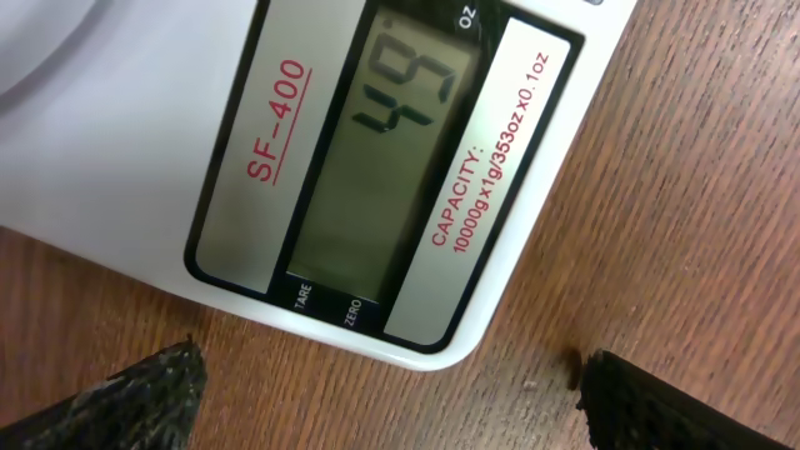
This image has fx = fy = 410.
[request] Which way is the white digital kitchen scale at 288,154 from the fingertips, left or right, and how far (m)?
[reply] 0.020m to the left.
